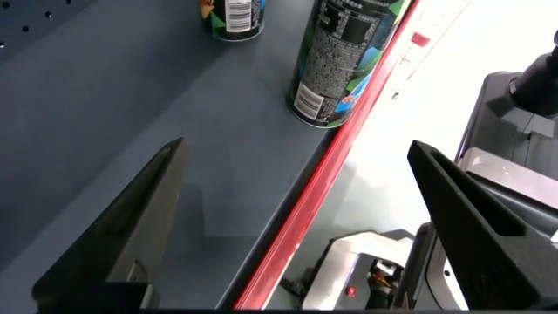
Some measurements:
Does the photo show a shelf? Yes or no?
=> Yes.
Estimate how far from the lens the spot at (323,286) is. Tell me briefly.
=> 97.8 cm from the camera.
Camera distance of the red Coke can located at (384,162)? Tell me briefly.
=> I can't see the red Coke can here.
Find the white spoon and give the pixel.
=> I don't see any white spoon in this image.
